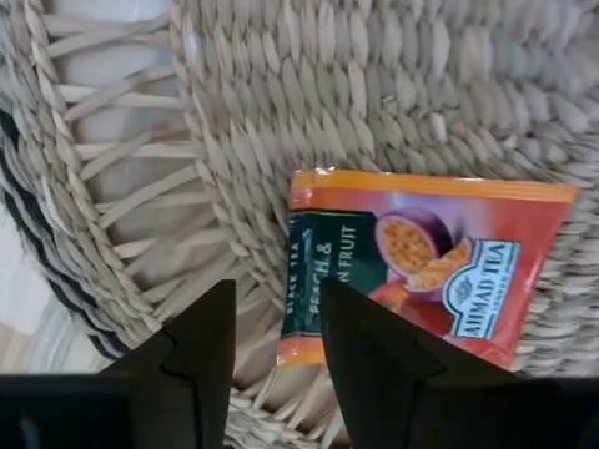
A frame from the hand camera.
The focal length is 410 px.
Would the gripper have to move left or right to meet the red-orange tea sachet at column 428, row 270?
right
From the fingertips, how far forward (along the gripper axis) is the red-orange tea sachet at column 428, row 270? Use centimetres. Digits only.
0.6
